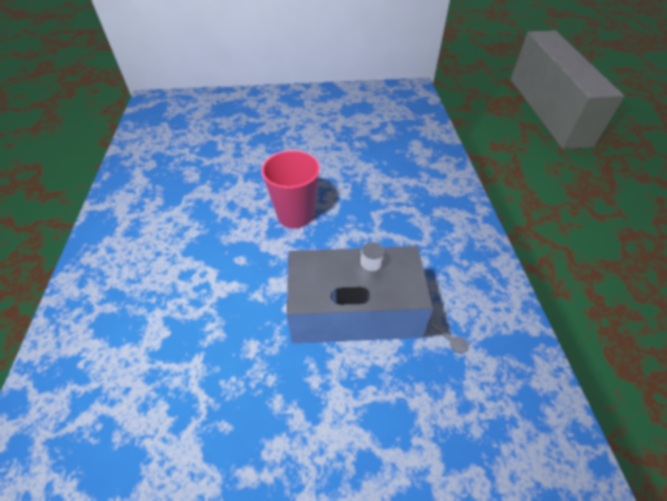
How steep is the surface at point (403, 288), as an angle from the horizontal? approximately 0 deg
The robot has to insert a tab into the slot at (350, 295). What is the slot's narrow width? approximately 25 mm
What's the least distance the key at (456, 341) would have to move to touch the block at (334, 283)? approximately 16 mm
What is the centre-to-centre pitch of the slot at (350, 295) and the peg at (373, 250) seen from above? approximately 58 mm
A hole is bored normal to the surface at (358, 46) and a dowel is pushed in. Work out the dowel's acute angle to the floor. approximately 0 deg
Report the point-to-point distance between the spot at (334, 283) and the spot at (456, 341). approximately 178 mm
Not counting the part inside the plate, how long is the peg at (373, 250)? approximately 23 mm
